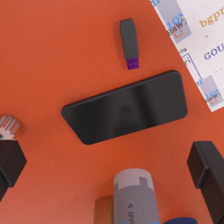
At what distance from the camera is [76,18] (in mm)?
154

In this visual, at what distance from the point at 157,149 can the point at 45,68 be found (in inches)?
7.60

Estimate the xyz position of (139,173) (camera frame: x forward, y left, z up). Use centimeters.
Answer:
(29.2, -4.7, -10.1)

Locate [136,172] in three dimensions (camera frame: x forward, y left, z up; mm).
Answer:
(293, -41, -99)

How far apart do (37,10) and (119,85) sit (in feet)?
0.341

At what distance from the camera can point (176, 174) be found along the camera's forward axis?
12.32 inches

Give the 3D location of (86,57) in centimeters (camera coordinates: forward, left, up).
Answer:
(17.7, 2.6, 5.5)

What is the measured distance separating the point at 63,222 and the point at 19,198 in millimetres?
134

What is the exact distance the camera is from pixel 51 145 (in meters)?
0.261

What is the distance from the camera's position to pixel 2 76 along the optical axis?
191 millimetres

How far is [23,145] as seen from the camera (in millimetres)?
261

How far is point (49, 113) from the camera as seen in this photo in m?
0.223

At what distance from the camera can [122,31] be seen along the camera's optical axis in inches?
6.03

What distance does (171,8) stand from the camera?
147 mm

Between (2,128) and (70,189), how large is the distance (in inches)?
7.28

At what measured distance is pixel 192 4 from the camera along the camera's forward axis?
0.144m
